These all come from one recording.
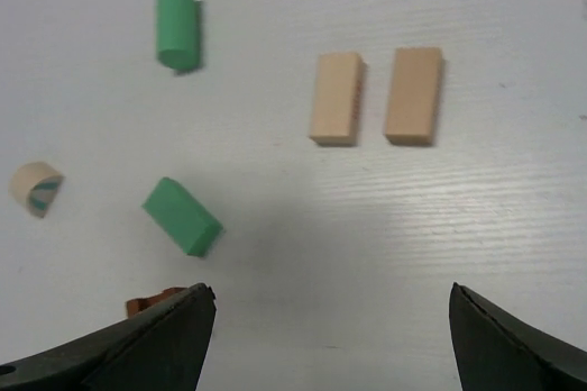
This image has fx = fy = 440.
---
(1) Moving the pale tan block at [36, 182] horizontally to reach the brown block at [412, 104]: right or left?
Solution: right
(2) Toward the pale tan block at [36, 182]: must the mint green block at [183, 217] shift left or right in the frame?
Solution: left
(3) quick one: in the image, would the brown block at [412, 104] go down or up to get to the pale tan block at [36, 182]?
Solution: down
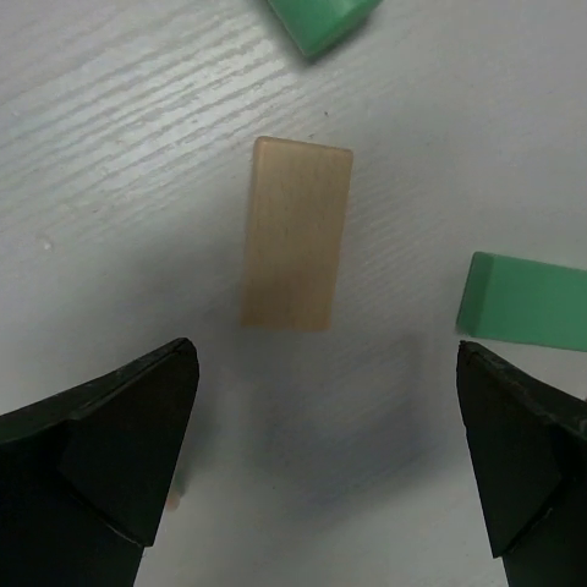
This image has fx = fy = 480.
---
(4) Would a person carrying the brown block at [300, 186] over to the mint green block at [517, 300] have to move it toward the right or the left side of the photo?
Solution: right
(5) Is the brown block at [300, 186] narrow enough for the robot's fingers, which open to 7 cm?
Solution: yes
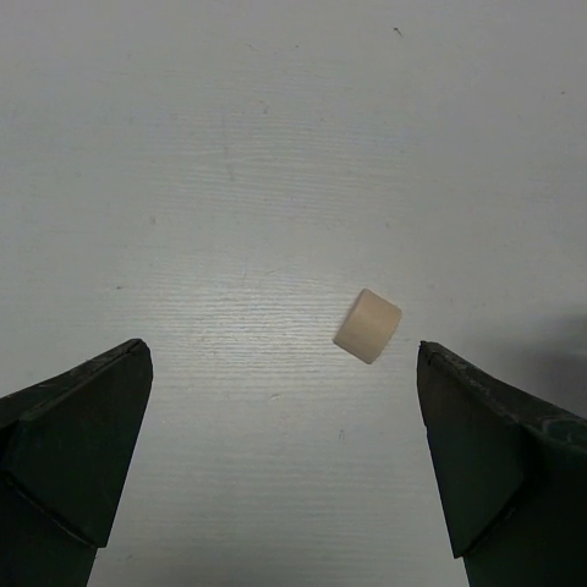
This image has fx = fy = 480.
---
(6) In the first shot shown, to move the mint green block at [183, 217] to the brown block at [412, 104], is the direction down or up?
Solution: up
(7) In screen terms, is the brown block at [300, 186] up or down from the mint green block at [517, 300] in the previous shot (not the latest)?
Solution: up
